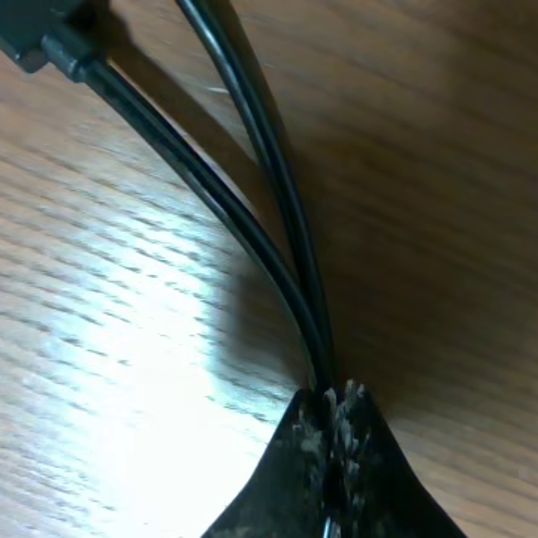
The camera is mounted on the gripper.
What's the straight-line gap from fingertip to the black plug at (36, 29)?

Looks like 0.086 m.

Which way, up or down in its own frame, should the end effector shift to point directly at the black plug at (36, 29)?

It's up.

